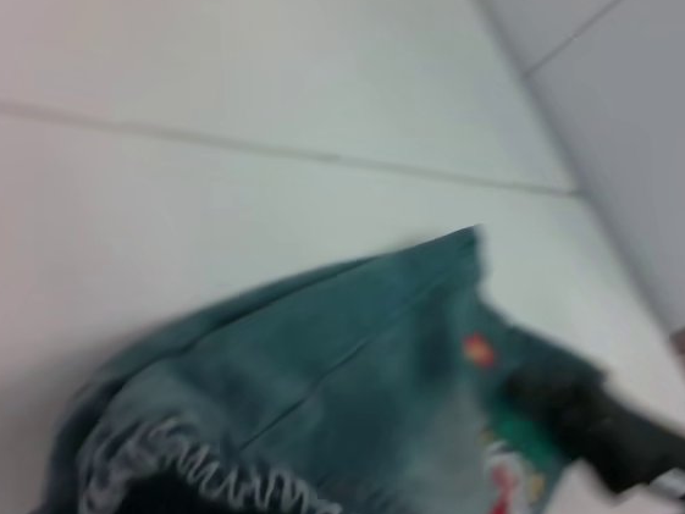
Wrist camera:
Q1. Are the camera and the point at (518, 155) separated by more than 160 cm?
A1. No.

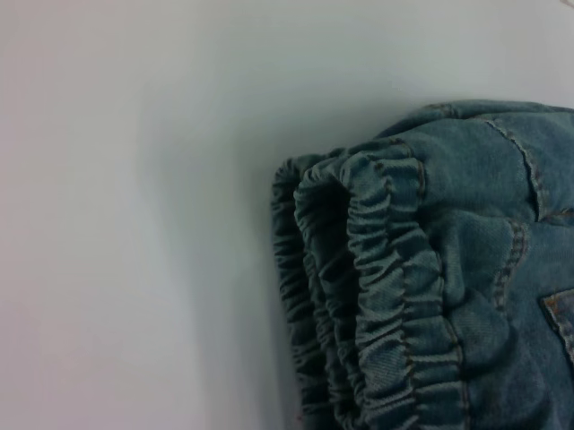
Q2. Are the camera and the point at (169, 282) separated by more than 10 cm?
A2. Yes.

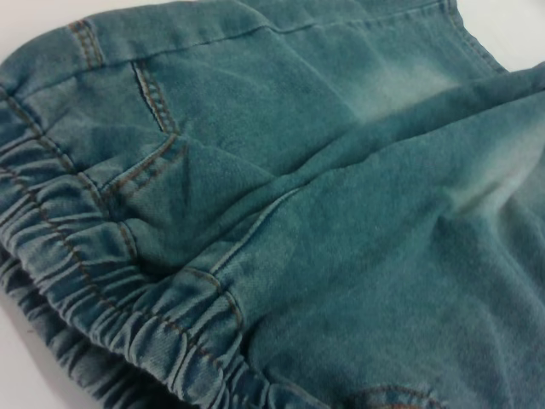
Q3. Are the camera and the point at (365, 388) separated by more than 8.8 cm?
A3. Yes.

